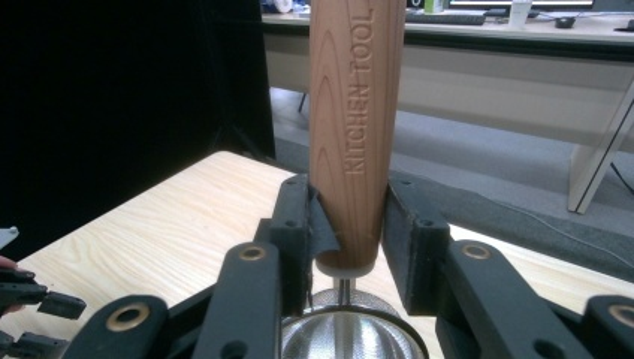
Q: What distance is the spot at pixel (245, 274) from the camera at?
A: Approx. 6.3cm.
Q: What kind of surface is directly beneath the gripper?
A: A light wooden tabletop
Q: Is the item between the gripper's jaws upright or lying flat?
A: Upright
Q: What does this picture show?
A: A black two-jawed gripper holds a brown wood-look handle marked "KITCHEN TOOL", with a shiny metal bowl-shaped part below it, over a pale table in a room with a desk behind.
Q: Could you check if the handle at pixel (352, 112) is closer to the camera than 20cm? Answer yes or no.
A: Yes.
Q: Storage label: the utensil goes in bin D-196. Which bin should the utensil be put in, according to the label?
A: Bin D-196
